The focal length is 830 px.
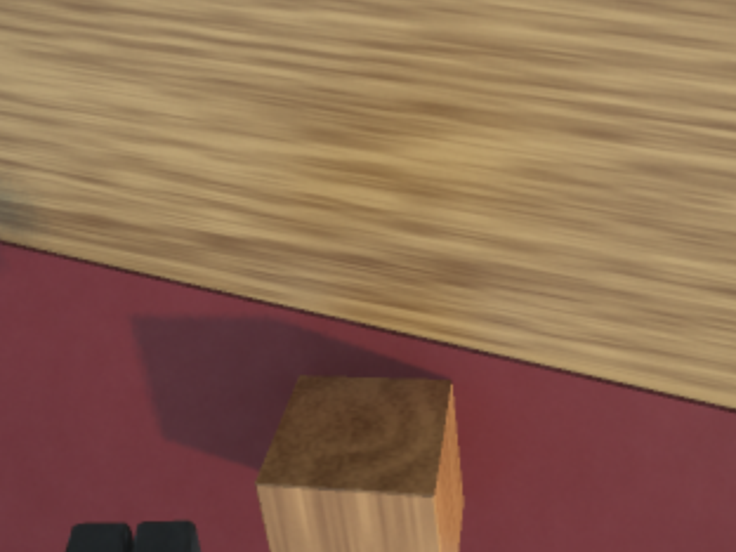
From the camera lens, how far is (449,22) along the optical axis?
0.14 metres

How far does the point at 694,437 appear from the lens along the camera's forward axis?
0.561 ft

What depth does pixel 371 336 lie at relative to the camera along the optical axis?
0.17 metres

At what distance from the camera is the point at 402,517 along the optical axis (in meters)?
0.15

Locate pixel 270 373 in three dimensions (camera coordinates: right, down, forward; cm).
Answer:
(-2.2, 2.1, 18.3)

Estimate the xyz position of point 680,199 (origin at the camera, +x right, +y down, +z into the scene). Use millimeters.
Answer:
(54, -14, 148)

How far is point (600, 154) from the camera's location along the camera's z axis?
147mm

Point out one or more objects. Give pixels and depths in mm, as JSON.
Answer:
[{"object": "cube", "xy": [364, 501], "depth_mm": 151}]

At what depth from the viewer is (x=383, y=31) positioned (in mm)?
142

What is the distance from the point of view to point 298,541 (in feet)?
0.52

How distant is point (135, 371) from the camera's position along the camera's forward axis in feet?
0.62
